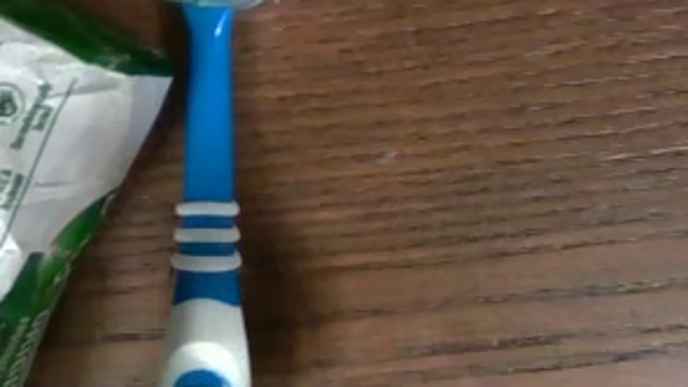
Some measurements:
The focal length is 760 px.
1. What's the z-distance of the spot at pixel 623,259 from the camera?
11.0 cm.
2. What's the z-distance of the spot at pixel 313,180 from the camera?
10.7 cm.
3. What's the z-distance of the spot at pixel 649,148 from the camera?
10.8 cm.
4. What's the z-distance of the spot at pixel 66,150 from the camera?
8.1 cm.
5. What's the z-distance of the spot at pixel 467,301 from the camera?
11.1 cm.
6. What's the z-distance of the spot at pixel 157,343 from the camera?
11.1 cm.
